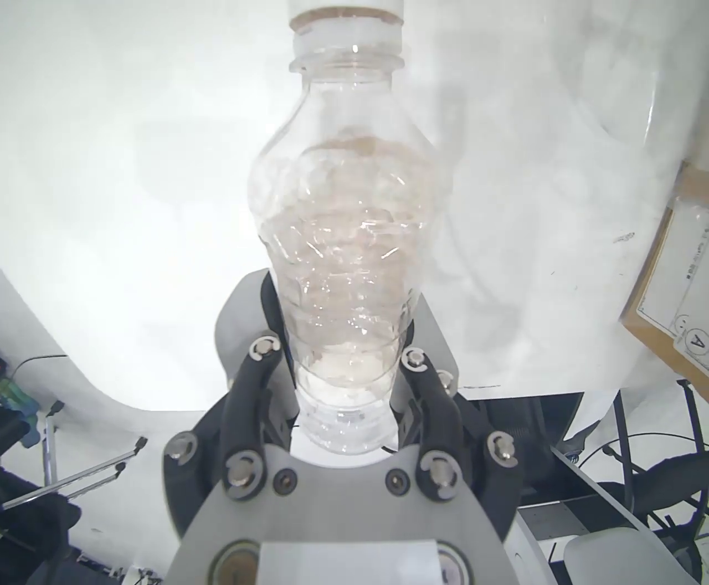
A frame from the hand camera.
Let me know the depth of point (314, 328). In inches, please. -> 3.7
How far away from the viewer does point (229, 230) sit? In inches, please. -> 6.1
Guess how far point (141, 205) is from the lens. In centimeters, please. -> 14.8
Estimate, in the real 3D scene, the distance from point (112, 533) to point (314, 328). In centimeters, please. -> 323.6
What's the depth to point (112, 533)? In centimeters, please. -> 190.0
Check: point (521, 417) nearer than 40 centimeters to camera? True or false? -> false
